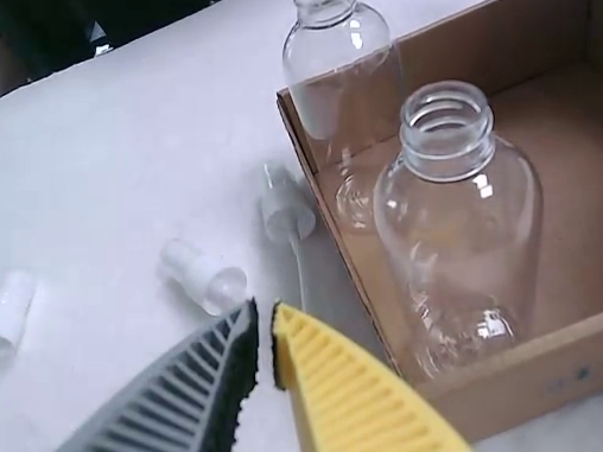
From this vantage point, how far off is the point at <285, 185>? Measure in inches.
9.8 in
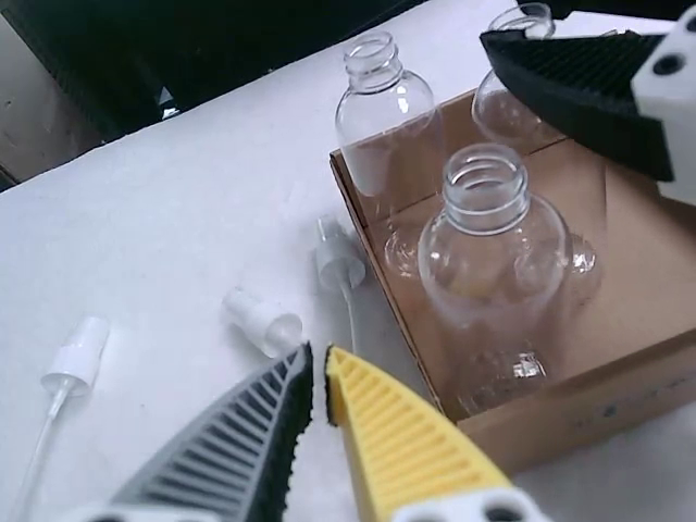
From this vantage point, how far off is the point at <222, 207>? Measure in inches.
12.4 in
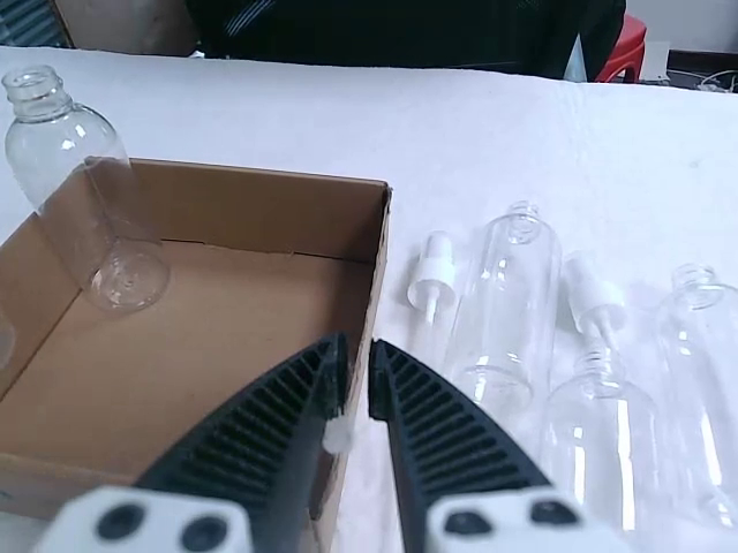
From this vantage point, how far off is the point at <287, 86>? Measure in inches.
16.7 in
